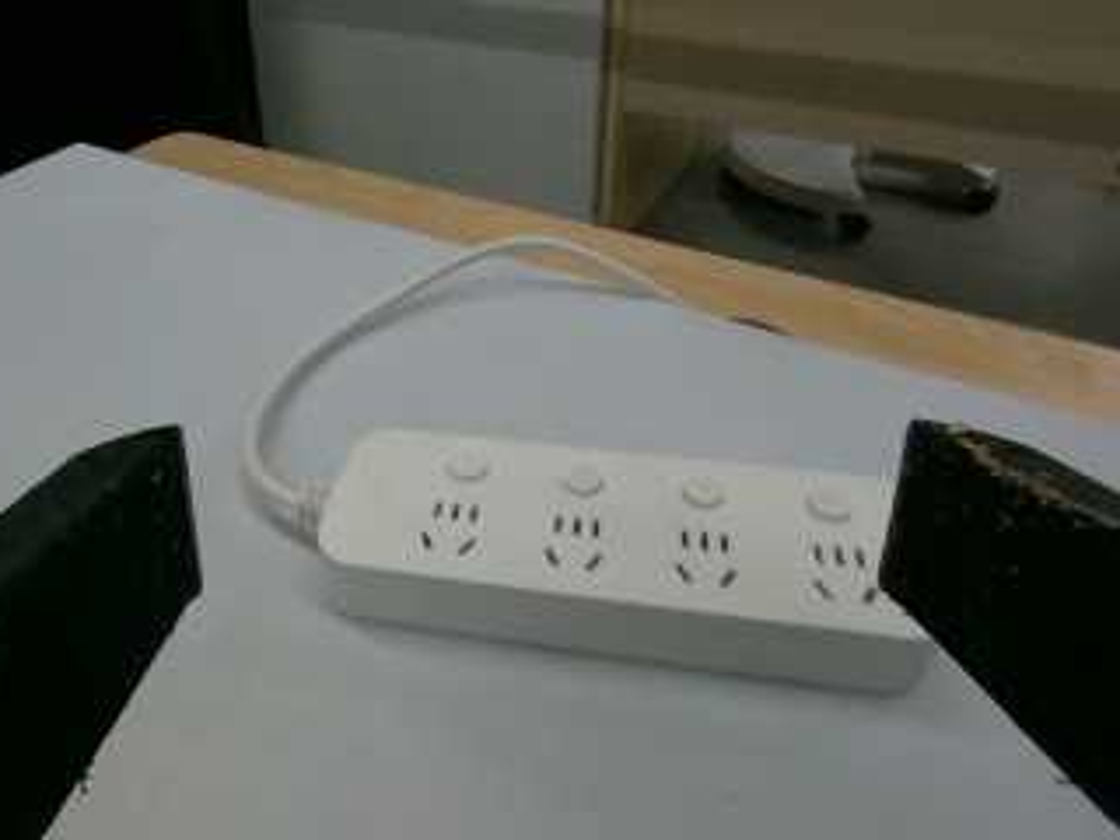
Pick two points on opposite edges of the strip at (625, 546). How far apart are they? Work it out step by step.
Real size ≈ 7.3 cm
Edge pixels: (612, 655), (637, 454)
Size in pixels = √((637 − 612)² + (655 − 454)²) = 203 px
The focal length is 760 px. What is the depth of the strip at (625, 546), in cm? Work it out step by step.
Distance from the camera = focal length × real size / size in pixels = 760 × 7.3 / 203 = 27.3 cm
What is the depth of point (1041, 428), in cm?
32.9
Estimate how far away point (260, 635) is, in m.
0.269
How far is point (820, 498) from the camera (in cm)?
26.0
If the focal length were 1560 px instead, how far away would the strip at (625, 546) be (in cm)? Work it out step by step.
Distance from the camera = focal length × real size / size in pixels = 1560 × 7.3 / 203 = 56.1 cm
